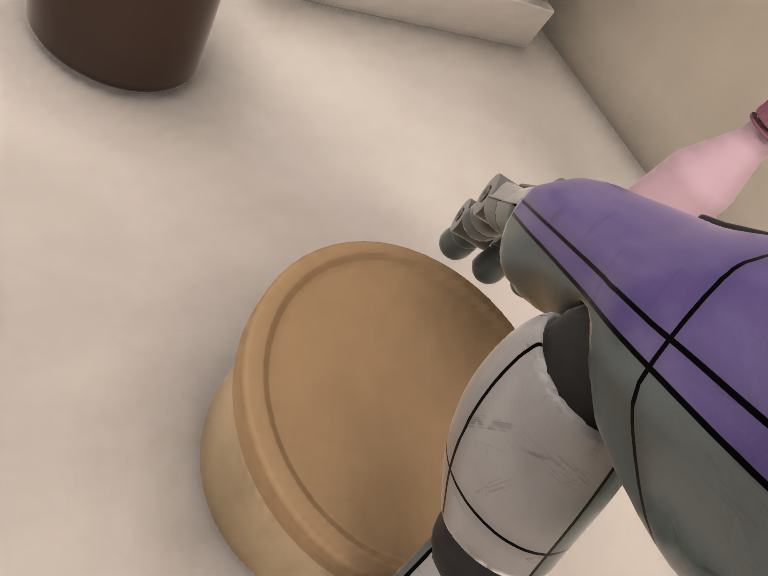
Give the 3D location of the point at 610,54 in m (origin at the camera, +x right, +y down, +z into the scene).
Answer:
(0.205, -0.211, 0.505)

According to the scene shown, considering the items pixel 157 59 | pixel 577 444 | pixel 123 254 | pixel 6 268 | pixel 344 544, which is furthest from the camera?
pixel 157 59

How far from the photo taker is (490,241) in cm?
20.5

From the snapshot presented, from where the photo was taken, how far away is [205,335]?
202mm

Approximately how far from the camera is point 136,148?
0.755 ft

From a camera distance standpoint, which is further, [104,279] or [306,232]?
[306,232]

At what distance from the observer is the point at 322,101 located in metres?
0.311

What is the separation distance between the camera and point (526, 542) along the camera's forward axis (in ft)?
0.308

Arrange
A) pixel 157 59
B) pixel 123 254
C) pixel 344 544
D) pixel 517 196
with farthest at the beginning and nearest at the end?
pixel 157 59, pixel 123 254, pixel 517 196, pixel 344 544

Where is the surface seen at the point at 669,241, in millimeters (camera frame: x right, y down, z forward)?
(41, -7, 80)

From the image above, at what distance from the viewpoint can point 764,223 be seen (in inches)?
17.00

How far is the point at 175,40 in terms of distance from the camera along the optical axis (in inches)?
8.99

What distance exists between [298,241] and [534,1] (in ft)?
1.125

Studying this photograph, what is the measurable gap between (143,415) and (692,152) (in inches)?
12.09

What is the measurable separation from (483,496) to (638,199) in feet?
0.203

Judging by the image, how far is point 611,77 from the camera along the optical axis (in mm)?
507

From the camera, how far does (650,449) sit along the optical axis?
66mm

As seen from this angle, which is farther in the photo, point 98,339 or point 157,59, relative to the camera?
point 157,59

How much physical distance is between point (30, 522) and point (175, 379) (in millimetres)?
56

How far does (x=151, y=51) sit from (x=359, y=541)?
0.668ft

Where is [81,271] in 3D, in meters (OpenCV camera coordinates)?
(-0.104, -0.006, 0.191)

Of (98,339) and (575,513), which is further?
(98,339)

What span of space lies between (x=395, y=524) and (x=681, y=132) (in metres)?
0.455
